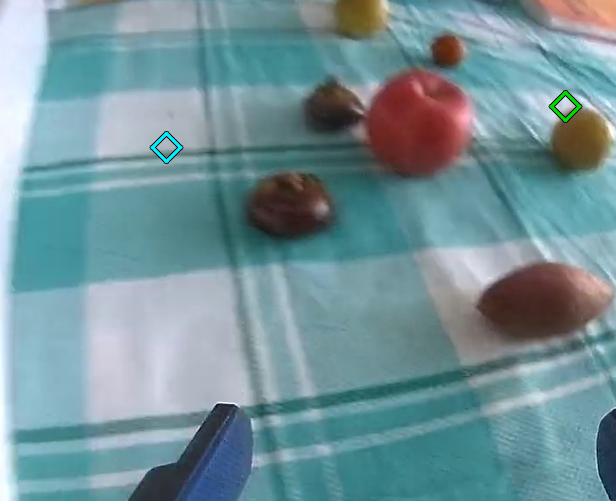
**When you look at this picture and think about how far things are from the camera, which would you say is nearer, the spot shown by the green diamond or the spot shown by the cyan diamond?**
Of the spot shown by the green diamond and the spot shown by the cyan diamond, the shallower in depth is the spot shown by the cyan diamond.

